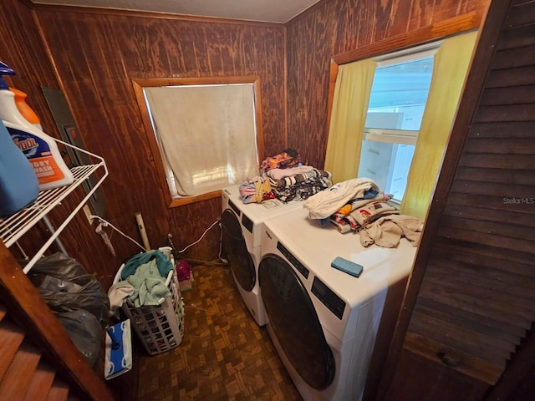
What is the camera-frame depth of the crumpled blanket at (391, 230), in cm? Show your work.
Opposite edges: (358, 233), (422, 229)
Physical size across the view ≈ 30.9 cm
Apparent size = √((422 - 358)² + (233 - 229)²) = 64 px
Focal length ≈ 210 px
Depth = focal length × physical size / apparent size = 210 × 30.9 / 64 = 101.4 cm
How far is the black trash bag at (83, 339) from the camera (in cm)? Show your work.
Opposite edges: (57, 311), (94, 366)
Physical size across the view ≈ 22.8 cm
Apparent size = √((94 - 57)² + (366 - 311)²) = 66 px
Depth = focal length × physical size / apparent size = 210 × 22.8 / 66 = 72.5 cm
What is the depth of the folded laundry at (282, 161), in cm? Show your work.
Opposite edges: (260, 164), (298, 156)
Physical size across the view ≈ 35.2 cm
Apparent size = √((298 - 260)² + (164 - 156)²) = 39 px
Depth = focal length × physical size / apparent size = 210 × 35.2 / 39 = 189.5 cm
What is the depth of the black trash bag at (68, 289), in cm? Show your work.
Opposite edges: (36, 262), (107, 322)
Physical size across the view ≈ 35.2 cm
Apparent size = √((107 - 36)² + (322 - 262)²) = 93 px
Depth = focal length × physical size / apparent size = 210 × 35.2 / 93 = 79.5 cm
